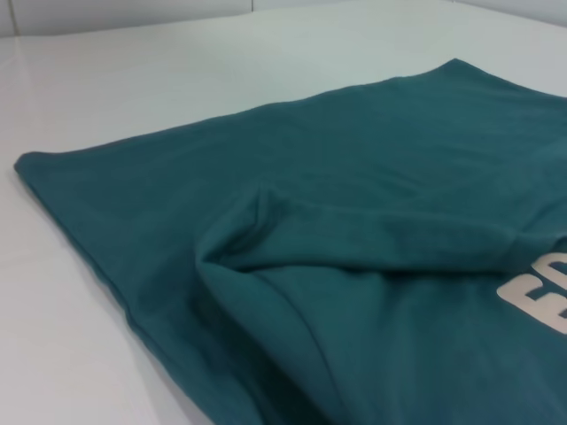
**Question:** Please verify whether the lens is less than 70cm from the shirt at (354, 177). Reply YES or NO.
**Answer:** YES.

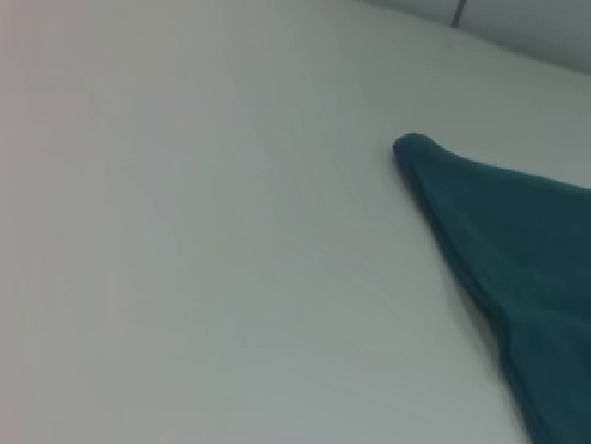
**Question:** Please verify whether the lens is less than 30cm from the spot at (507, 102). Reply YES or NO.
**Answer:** NO.

